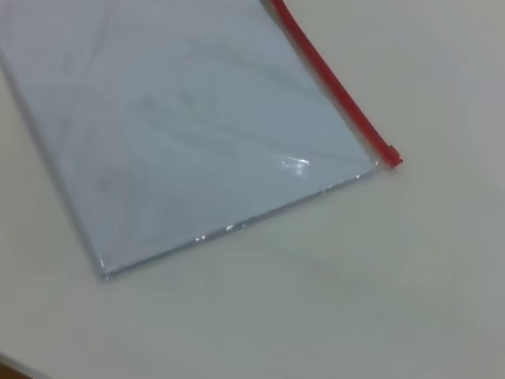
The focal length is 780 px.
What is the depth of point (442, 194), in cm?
58.2
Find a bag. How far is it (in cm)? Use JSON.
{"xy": [162, 93], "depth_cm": 61.5}
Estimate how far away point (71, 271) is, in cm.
52.6
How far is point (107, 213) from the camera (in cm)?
55.2
